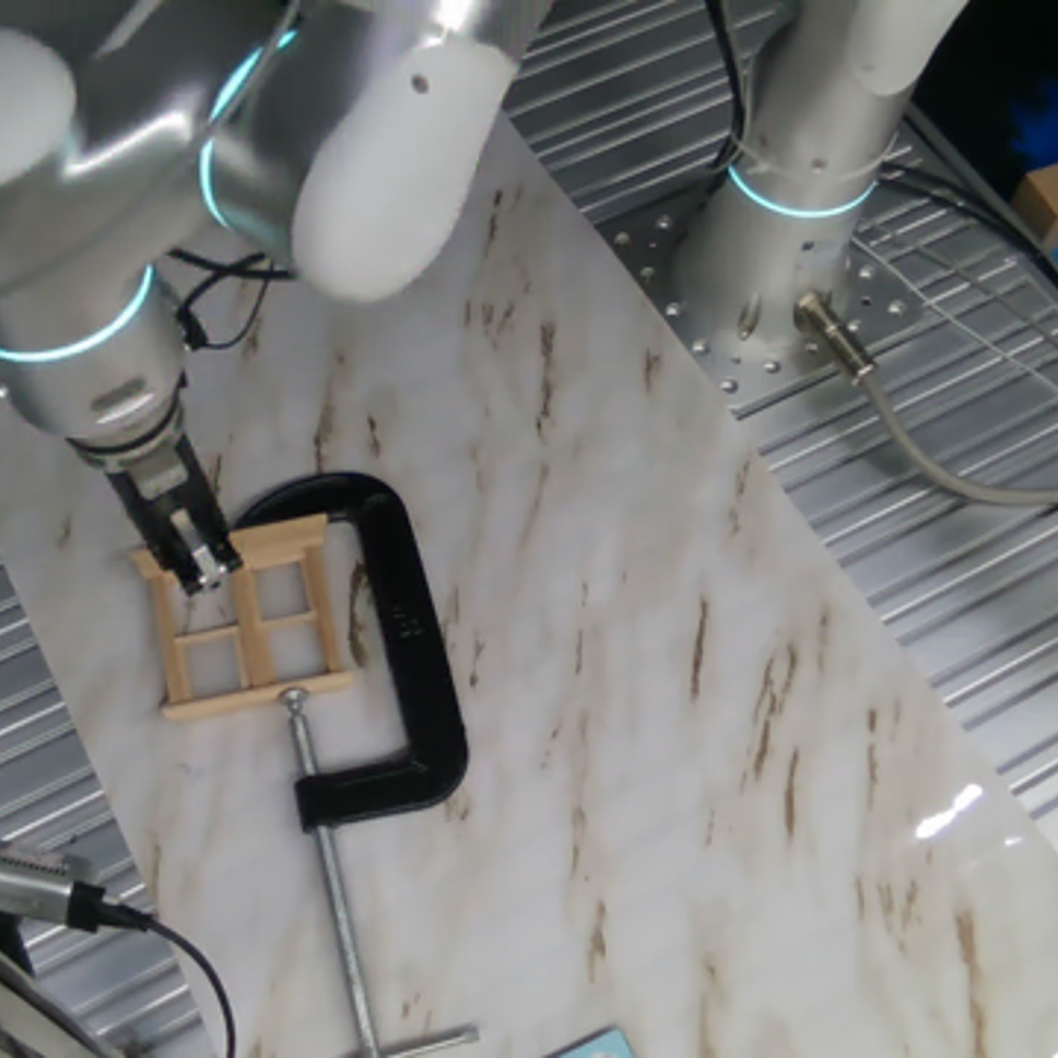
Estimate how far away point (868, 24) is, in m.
0.893
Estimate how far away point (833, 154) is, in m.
1.016
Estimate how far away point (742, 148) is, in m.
1.065
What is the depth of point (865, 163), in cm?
103.6
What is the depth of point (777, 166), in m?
1.043
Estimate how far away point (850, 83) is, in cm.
95.4
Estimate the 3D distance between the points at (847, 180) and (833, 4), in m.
0.171
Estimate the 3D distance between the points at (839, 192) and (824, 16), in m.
0.168
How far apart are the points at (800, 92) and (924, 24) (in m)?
0.098
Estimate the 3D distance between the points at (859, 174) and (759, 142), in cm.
8.2
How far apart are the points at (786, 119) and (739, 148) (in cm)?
6.8
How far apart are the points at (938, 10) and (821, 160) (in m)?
0.142
